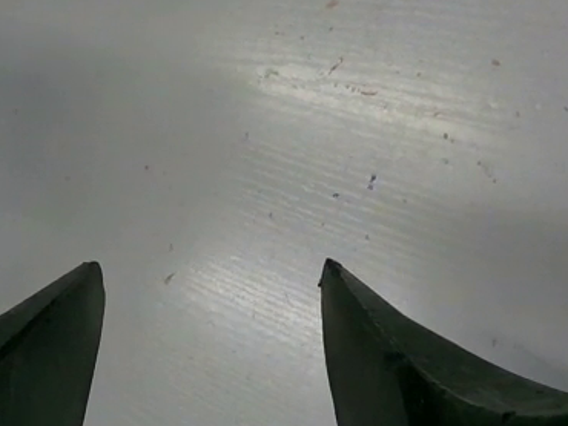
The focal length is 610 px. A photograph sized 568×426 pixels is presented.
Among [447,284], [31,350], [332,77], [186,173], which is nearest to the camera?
[31,350]

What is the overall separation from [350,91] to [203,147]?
75 millimetres

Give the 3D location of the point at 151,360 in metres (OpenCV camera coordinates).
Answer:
(-0.065, 0.072, 0.291)

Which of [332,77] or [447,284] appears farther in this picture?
[332,77]

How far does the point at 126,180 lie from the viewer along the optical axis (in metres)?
0.304

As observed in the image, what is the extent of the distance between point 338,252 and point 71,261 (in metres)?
0.152

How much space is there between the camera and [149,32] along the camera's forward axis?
30.2cm

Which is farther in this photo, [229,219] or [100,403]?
[100,403]

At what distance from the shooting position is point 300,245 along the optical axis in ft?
0.850

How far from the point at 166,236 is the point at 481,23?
16.6cm

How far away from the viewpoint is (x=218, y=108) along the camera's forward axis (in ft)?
0.922

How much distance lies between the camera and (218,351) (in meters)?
0.274

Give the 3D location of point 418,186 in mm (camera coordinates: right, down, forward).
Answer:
(51, -11, 239)

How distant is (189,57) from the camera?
29.0cm

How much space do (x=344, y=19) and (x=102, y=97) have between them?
0.137 meters

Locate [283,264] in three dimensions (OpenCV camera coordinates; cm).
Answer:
(-0.1, 2.2, 26.2)

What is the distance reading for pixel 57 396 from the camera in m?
0.111

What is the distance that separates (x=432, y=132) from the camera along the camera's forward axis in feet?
0.778

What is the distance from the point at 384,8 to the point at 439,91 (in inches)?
1.68

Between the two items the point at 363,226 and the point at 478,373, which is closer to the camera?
the point at 478,373

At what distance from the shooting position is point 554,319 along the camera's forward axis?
21.6 cm

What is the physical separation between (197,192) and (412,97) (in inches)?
4.21

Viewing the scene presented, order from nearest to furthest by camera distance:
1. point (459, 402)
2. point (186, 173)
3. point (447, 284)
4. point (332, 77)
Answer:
point (459, 402)
point (447, 284)
point (332, 77)
point (186, 173)
